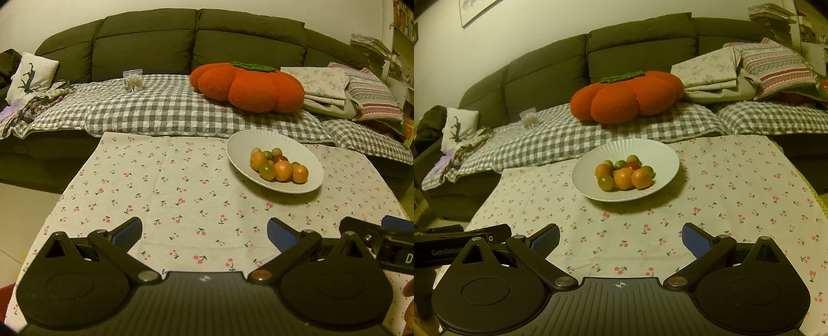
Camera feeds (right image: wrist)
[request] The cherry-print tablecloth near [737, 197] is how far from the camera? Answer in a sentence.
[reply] From where the picture was taken, the cherry-print tablecloth near [737, 197] is about 29.1 cm away.
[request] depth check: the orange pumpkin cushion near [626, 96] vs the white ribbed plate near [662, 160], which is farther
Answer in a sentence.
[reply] Checking the orange pumpkin cushion near [626, 96] against the white ribbed plate near [662, 160], the farther from the camera turns out to be the orange pumpkin cushion.
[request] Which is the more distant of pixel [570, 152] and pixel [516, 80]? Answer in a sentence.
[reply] When pixel [570, 152] and pixel [516, 80] are compared by camera distance, the farther is pixel [516, 80].
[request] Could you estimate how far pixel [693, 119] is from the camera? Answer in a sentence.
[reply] As far as I can tell, pixel [693, 119] is 48.6 cm from the camera.
